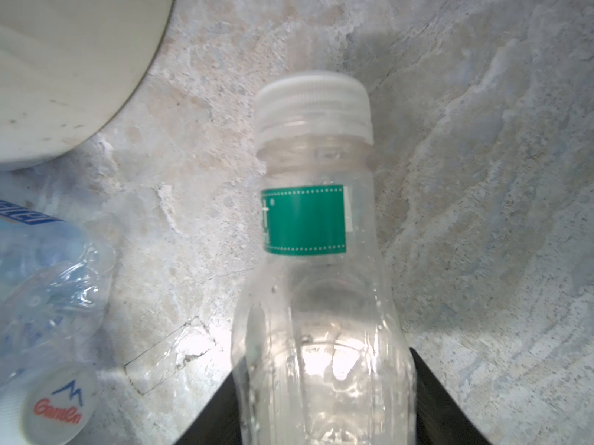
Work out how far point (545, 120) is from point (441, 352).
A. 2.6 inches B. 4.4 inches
B
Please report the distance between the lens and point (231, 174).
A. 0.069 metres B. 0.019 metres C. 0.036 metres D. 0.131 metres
D
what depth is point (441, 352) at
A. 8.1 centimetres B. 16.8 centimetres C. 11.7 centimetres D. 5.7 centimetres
C
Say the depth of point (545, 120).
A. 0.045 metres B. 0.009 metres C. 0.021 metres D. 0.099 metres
D
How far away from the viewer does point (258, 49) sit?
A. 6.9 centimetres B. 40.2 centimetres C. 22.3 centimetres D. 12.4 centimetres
D
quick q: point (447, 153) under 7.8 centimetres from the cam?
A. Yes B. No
B
